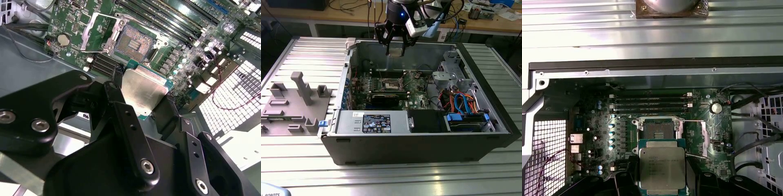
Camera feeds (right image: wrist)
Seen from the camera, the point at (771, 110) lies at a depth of 29.0 cm.
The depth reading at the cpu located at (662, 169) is 14.7 cm.
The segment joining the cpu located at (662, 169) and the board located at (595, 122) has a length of 21.0 cm.
